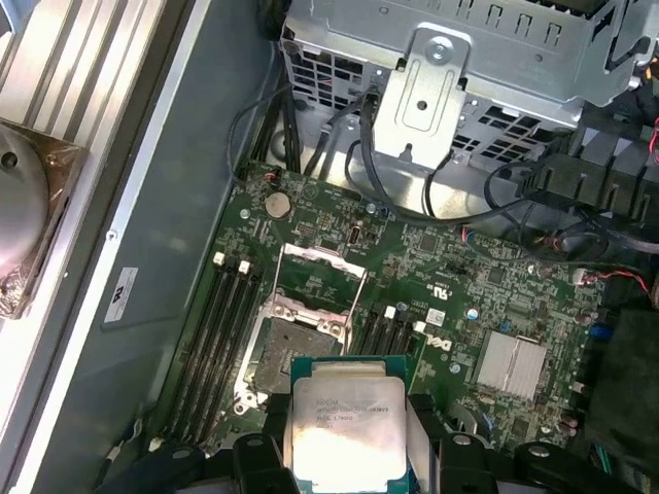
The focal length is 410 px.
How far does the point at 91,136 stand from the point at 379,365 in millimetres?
333

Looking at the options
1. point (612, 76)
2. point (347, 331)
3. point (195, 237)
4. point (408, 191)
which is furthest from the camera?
point (408, 191)

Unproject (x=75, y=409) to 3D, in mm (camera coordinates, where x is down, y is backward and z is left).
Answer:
(82, -209, 130)

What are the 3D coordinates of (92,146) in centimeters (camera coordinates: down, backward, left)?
(-9.3, -35.7, 20.7)

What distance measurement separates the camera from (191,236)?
0.283 meters

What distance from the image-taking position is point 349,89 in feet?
0.970

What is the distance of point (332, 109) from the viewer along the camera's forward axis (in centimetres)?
34.0

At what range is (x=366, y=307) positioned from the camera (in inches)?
12.61

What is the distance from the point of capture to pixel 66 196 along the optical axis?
349mm

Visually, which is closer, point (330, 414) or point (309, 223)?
point (330, 414)

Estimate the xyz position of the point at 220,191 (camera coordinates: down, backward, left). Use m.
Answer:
(-0.046, -0.313, 0.081)

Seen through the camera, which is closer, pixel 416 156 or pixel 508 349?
pixel 416 156

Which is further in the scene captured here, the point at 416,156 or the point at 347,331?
the point at 347,331

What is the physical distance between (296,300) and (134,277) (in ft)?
0.419

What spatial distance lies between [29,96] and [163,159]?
0.877ft

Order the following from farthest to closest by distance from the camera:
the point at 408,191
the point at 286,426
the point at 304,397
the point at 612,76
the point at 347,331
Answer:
the point at 408,191, the point at 347,331, the point at 612,76, the point at 304,397, the point at 286,426

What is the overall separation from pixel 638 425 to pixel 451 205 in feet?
0.629

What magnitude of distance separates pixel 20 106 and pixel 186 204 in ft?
0.771

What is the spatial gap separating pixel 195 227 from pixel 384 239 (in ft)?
0.470

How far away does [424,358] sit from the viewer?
12.46 inches

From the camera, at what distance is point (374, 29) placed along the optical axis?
0.828ft

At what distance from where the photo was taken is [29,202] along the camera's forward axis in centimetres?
32.5

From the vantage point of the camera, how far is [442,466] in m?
0.099
